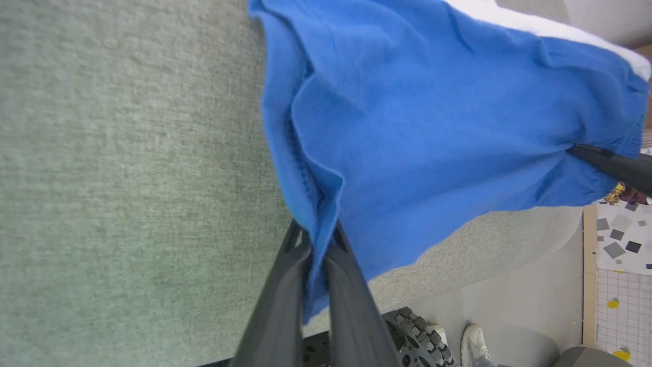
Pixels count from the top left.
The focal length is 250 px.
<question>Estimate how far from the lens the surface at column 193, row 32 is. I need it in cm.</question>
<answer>8.8 cm</answer>
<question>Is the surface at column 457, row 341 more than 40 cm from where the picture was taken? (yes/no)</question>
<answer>yes</answer>
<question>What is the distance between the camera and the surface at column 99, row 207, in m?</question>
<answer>0.081 m</answer>
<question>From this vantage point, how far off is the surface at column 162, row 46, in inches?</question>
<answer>3.3 in</answer>
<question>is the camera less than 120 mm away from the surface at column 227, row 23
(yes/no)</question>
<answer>yes</answer>
